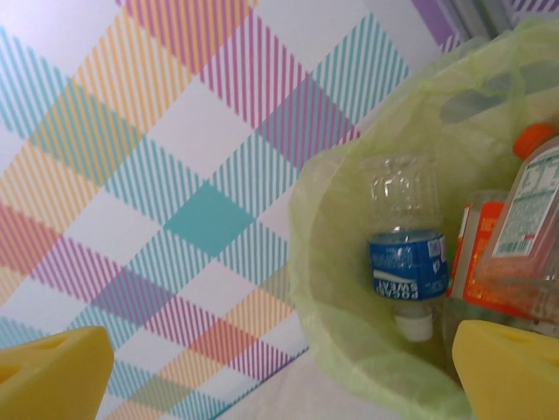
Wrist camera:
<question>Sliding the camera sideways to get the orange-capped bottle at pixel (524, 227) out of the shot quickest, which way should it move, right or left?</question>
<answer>left</answer>
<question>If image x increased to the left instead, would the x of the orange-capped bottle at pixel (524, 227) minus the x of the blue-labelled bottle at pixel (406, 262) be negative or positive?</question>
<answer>negative</answer>
